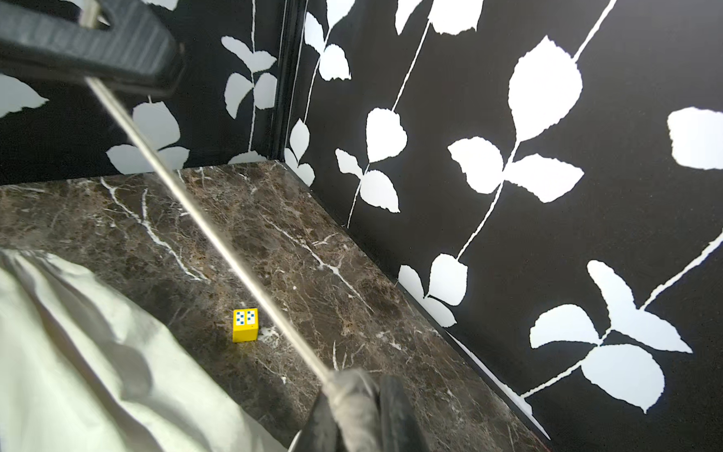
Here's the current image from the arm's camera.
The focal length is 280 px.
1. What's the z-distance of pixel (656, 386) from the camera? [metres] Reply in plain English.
The range from the camera to pixel (656, 386) is 0.325 metres.
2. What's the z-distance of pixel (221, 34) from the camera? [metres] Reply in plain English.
The range from the camera to pixel (221, 34) is 0.533 metres.
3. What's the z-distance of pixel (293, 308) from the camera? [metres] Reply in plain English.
The range from the camera to pixel (293, 308) is 0.415 metres.
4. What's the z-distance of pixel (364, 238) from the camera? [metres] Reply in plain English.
The range from the camera to pixel (364, 238) is 0.613 metres.
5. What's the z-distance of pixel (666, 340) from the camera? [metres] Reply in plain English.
The range from the camera to pixel (666, 340) is 0.311 metres.
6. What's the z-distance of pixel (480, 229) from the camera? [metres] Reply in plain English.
The range from the camera to pixel (480, 229) is 0.431 metres.
